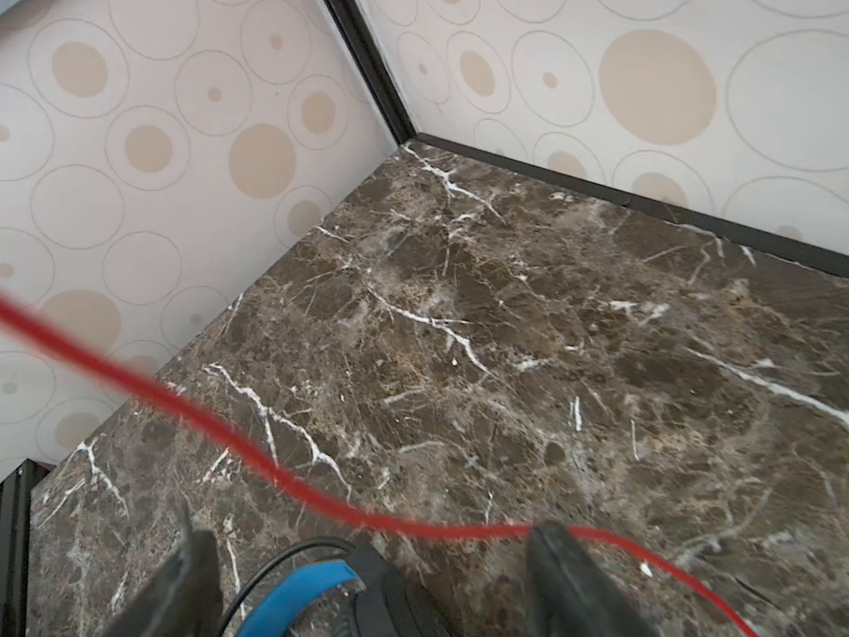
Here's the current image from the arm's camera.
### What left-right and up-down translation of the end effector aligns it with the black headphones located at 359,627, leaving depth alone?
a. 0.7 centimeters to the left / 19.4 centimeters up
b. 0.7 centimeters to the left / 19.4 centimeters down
b.

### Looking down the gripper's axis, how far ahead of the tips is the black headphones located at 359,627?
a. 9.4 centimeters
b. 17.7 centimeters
a.

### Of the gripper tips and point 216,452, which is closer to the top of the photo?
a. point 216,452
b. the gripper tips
a.

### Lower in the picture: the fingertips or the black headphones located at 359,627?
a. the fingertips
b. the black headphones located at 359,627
b.

